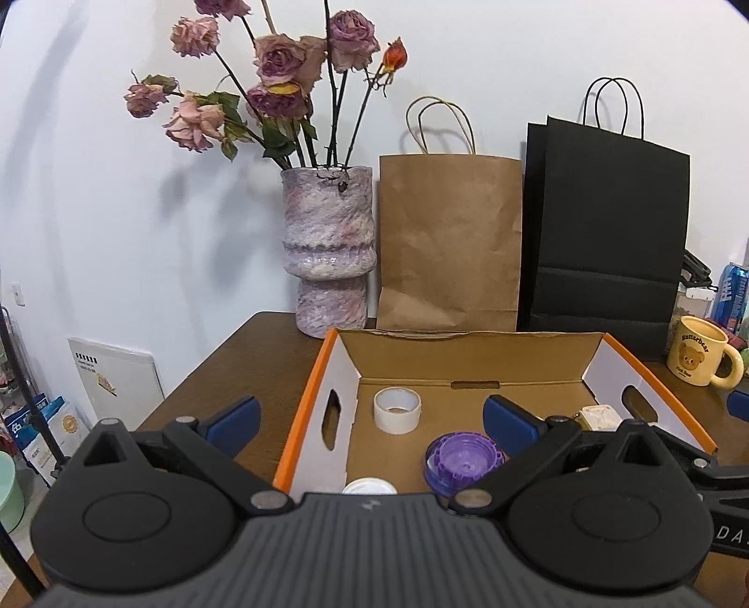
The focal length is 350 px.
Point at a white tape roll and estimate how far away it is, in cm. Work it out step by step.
Position in the image: (397, 415)
Edge pixels: (373, 410), (421, 410)
Size in pixels = 421 - 373 = 48 px
True size ≈ 4.3 cm
Distance = focal length * true size / size in pixels = 350 * 4.3 / 48 = 31.4 cm
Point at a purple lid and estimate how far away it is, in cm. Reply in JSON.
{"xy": [461, 463], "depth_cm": 24.5}
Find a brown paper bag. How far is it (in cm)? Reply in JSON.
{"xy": [450, 243], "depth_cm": 45.9}
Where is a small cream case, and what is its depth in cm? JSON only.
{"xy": [597, 416], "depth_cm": 26.7}
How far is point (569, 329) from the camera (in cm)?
42.4
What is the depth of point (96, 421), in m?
0.906
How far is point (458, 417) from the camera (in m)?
0.332
